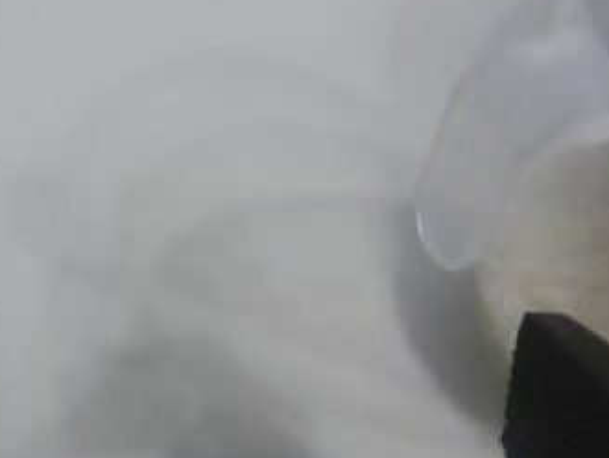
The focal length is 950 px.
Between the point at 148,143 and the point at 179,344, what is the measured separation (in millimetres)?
54

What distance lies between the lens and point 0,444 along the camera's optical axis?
0.164 metres

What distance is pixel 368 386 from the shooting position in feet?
0.585

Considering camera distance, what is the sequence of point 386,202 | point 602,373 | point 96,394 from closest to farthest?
point 602,373
point 96,394
point 386,202

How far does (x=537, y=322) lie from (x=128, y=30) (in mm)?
153

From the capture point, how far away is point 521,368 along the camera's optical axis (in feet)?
0.399

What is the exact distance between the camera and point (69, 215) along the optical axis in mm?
197

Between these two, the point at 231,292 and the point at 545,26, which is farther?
the point at 545,26

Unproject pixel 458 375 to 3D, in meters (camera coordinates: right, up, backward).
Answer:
(0.028, -0.027, -0.182)

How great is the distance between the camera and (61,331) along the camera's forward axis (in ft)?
0.587

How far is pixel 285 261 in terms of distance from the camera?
19.5 centimetres

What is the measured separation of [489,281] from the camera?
0.177 m

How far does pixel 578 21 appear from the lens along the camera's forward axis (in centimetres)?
25.9

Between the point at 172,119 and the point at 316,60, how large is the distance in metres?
0.042

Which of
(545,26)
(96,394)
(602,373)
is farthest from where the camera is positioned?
(545,26)

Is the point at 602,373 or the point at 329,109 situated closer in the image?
the point at 602,373

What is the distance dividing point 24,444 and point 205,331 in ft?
0.126

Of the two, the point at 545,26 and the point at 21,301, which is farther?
the point at 545,26

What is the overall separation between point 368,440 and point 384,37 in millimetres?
114

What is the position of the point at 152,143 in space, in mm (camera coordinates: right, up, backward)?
(-34, 19, -213)

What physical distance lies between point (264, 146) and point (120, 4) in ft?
0.209

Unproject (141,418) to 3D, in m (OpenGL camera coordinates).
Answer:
(-0.029, -0.033, -0.170)

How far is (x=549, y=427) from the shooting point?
0.113 metres
